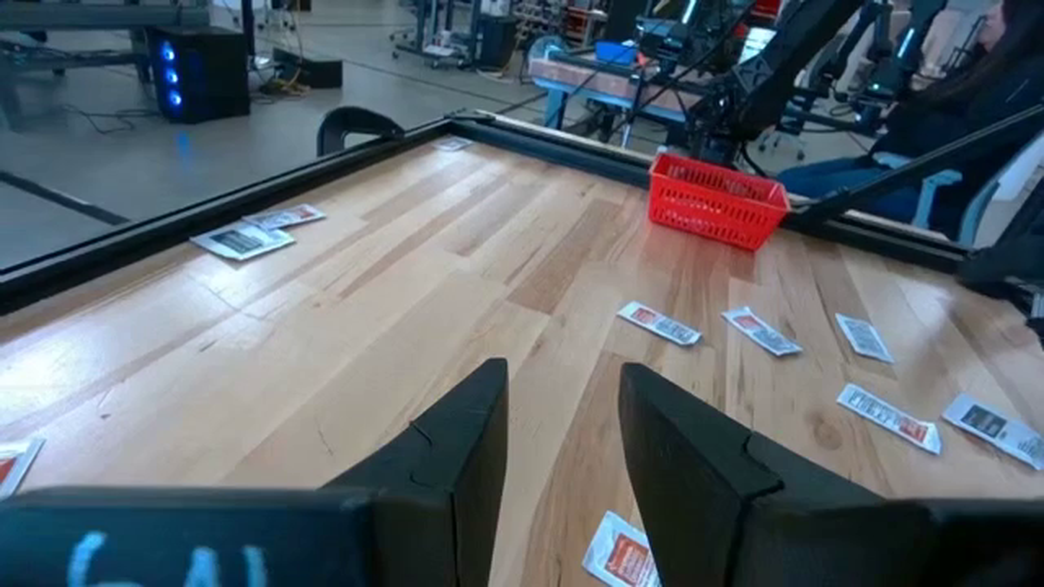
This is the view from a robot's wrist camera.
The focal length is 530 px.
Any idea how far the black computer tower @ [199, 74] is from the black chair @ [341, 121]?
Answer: 2.787 meters.
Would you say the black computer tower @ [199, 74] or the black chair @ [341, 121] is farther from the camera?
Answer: The black computer tower.
